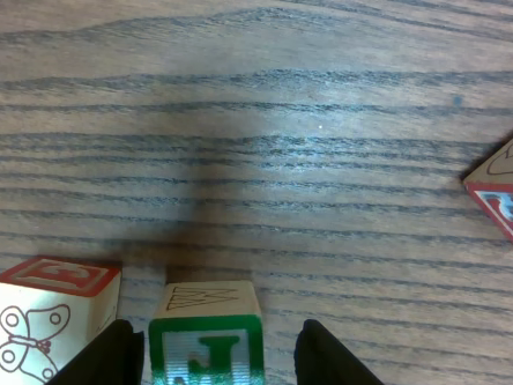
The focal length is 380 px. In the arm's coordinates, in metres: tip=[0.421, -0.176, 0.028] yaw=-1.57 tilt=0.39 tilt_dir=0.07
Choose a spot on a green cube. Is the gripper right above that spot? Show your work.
Green cube: at (207, 353)
Spot straight below the gripper: (203, 337)
Gap right in the picture ≈ 0.001 m
Gap up in the picture ≈ -0.004 m
Picture right, in the arm's axes = (cos(yaw), sin(yaw)) = (cos(-1.57), sin(-1.57)) = (0.001, -1.000)
Picture up, in the arm's axes = (-sin(yaw), cos(yaw)) = (1.000, 0.001)
Move = gap right * picture right + gap up * picture up = 0.001 * (0.001, -1.000) + (-0.004) * (1.000, 0.001) = (-0.004, -0.001) m
New position = tip + move = (0.421, -0.176) + (-0.004, -0.001) = (0.417, -0.177) m
Length of the move = sqrt((-0.004)^2 + (-0.001)^2) = 0.004 m
Lined up (within 0.02 m)? 0.004 < 0.02, so yes
